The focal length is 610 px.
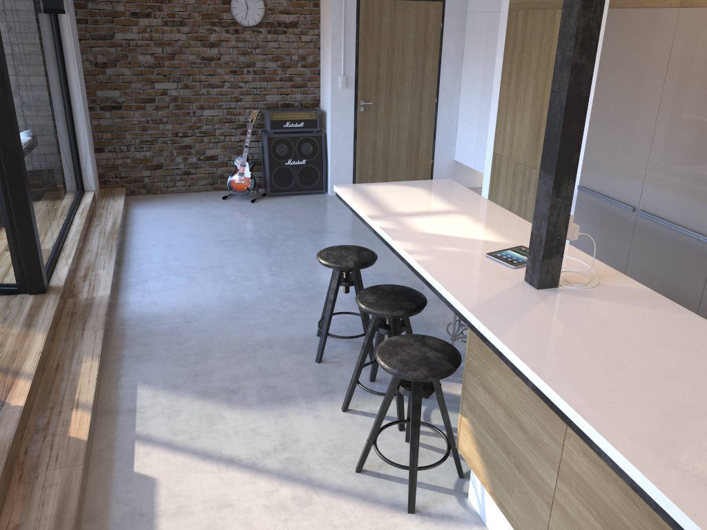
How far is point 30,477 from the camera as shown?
100 inches

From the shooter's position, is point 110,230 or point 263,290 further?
point 110,230

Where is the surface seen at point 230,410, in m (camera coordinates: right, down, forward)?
(-0.64, 0.71, 3.18)

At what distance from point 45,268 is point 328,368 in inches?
85.8

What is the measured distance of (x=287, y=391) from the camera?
3.36m

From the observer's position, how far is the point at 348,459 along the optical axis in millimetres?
2847

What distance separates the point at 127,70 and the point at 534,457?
6012 millimetres

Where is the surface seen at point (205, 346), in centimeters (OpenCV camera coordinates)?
(-92, 45, 380)

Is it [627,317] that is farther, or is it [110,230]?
[110,230]

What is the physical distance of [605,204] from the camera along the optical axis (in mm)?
4092

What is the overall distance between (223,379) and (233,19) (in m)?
4.55

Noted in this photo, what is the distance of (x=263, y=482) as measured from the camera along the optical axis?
2696 mm

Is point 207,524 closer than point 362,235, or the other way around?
point 207,524

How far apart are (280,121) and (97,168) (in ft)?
6.77

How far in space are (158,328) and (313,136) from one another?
360 cm

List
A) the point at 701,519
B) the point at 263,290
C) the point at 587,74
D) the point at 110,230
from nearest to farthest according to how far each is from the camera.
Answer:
the point at 701,519 → the point at 587,74 → the point at 263,290 → the point at 110,230

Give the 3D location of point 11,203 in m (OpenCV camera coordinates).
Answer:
(-2.08, -0.43, 3.72)

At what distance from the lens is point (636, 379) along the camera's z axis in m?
1.84

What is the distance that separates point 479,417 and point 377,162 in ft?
16.9

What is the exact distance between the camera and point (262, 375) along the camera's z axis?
11.5 ft

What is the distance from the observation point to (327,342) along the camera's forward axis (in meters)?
3.87

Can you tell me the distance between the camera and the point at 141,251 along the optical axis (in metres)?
5.29

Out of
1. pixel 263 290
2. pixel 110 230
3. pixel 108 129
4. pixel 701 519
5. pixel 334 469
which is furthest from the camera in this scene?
pixel 108 129
